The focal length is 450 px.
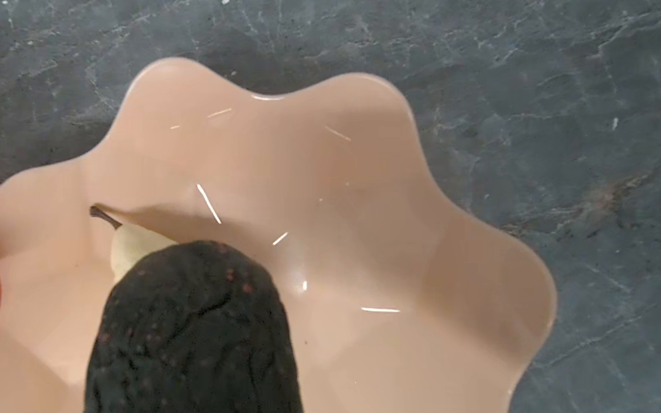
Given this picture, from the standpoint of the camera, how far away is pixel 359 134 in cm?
22.0

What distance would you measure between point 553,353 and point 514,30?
0.165 meters

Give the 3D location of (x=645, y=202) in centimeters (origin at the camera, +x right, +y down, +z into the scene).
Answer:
(15.0, 0.1, 27.9)

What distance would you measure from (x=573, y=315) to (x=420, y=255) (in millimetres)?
92

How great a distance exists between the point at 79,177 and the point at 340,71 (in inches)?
6.35

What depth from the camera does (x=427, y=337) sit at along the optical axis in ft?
0.739

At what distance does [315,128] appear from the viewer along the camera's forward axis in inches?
8.78

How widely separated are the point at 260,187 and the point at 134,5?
5.99 inches

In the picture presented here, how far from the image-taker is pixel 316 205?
0.240m

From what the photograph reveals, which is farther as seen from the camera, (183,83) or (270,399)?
(183,83)

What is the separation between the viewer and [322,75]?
283 mm

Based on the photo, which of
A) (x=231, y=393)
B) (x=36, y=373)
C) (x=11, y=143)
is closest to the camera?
(x=231, y=393)

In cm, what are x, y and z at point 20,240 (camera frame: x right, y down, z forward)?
(-14.9, 1.4, 18.8)

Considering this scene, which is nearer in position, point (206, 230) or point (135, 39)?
point (206, 230)

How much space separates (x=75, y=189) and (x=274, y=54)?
143mm

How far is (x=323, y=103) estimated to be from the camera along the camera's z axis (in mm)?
216

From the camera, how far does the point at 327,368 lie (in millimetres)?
240

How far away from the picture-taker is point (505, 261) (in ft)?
0.654

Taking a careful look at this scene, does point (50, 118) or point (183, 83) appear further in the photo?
point (50, 118)

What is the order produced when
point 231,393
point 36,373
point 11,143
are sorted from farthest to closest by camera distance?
point 11,143 > point 36,373 > point 231,393

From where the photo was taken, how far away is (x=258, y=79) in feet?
0.915

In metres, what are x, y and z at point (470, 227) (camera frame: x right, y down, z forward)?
(0.054, 0.009, 0.208)
